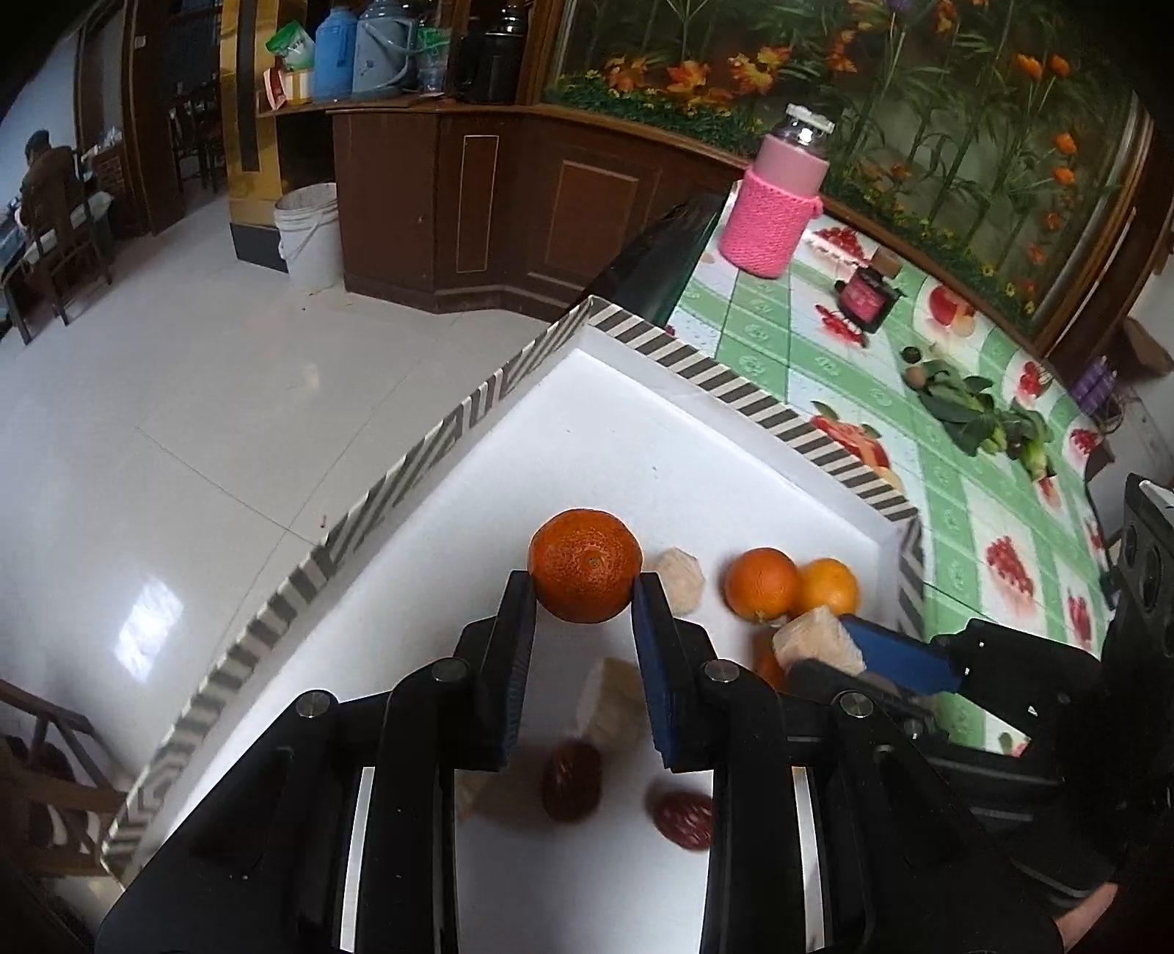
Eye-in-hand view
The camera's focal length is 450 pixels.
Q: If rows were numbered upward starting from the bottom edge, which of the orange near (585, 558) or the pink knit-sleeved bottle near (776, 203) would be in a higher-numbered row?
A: The pink knit-sleeved bottle
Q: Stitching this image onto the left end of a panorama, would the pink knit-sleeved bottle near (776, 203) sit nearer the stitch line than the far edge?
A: Yes
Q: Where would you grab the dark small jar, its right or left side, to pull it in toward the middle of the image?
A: Left
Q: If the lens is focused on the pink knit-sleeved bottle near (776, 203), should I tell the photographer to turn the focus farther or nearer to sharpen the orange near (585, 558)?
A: Nearer
